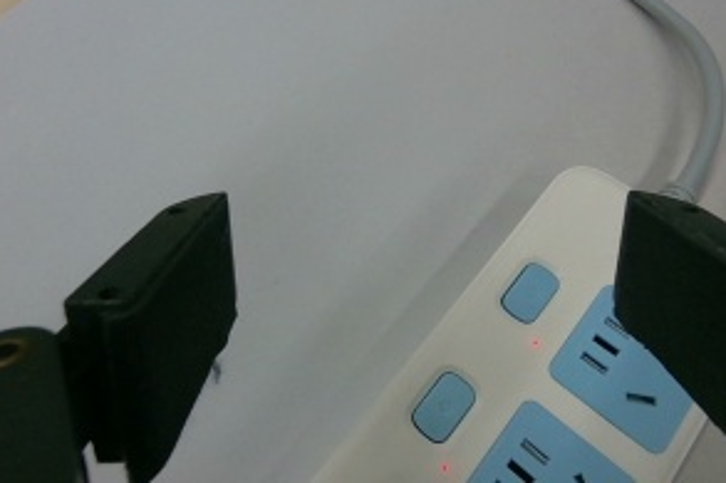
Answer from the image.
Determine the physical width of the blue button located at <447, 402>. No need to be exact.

~1 cm

